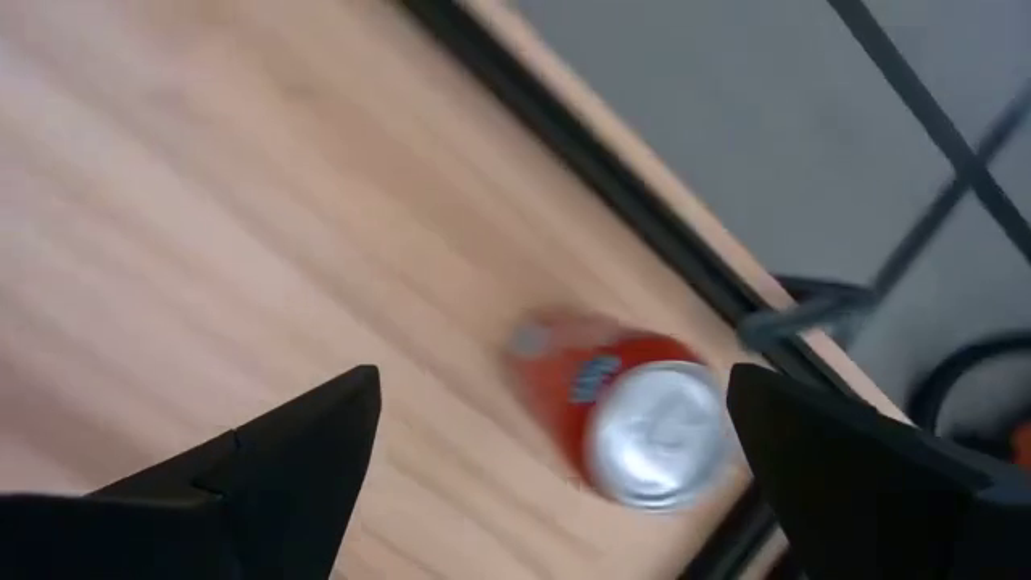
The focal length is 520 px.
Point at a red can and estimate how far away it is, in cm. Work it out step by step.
Position in the image: (624, 397)
Edge pixels: (561, 447), (687, 346)
Apparent size = sqrt((687 - 561)**2 + (447 - 346)**2) = 161 px
Actual size ~ 5.8 cm
Depth = focal length * actual size / apparent size = 520 * 5.8 / 161 = 18.7 cm
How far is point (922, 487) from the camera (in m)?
0.062
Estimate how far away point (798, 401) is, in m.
0.085
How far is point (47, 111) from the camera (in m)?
0.235
